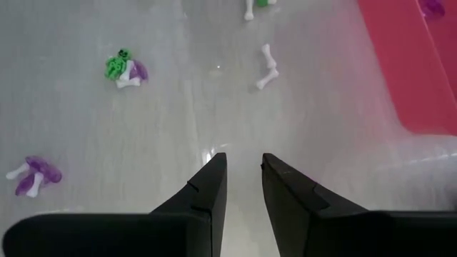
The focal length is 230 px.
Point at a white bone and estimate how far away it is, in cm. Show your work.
Position in the image: (32, 193)
Edges: (30, 196), (40, 173)
Size in pixels = √((40 - 30)² + (196 - 173)²) = 25 px
Real size ≈ 2.4 cm
Distance from the camera = focal length · real size / size in pixels = 230 · 2.4 / 25 = 22.1 cm
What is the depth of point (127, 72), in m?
0.233
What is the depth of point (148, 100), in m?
0.234
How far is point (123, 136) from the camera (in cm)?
23.1
